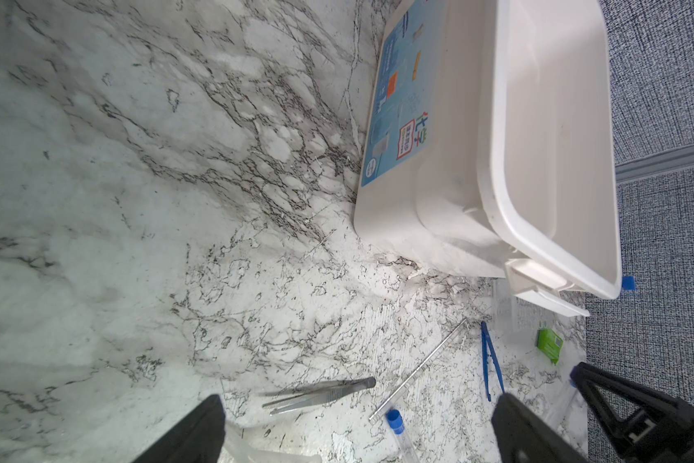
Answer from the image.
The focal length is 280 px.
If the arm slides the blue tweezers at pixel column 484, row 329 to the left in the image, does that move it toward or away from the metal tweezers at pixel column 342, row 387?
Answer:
toward
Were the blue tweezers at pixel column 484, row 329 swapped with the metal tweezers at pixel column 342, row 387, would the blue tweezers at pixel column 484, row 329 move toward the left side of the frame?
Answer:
yes
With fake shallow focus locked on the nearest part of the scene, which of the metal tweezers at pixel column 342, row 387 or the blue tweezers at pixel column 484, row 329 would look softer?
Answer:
the blue tweezers
